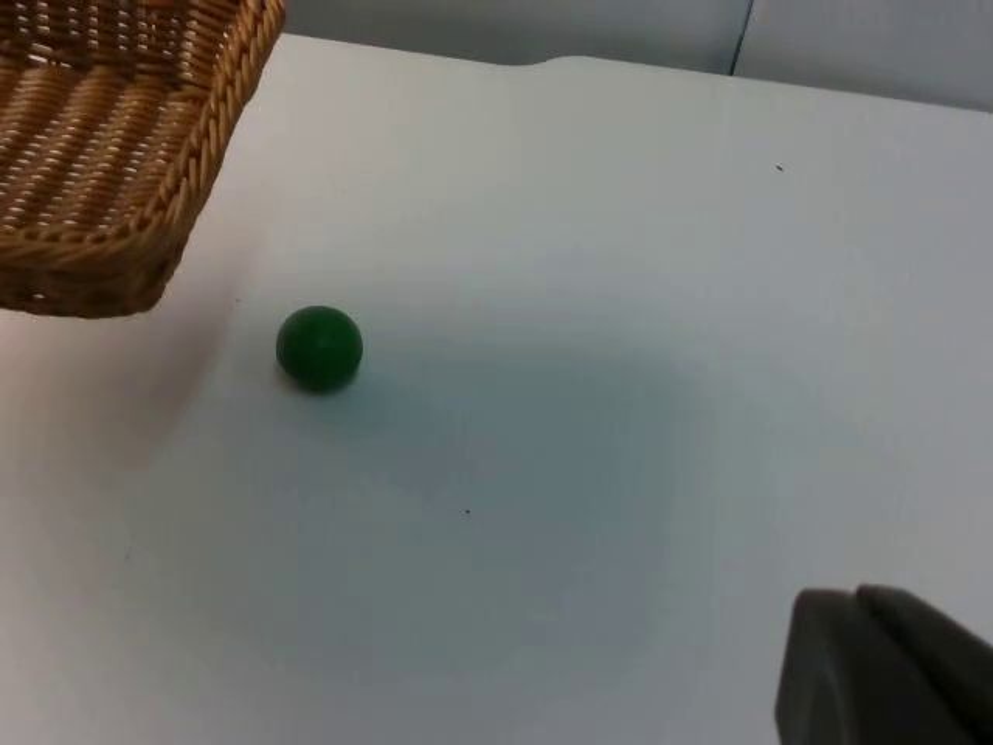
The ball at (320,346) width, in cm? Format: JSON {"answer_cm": 4.3}
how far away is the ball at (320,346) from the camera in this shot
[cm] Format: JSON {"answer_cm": 47.9}
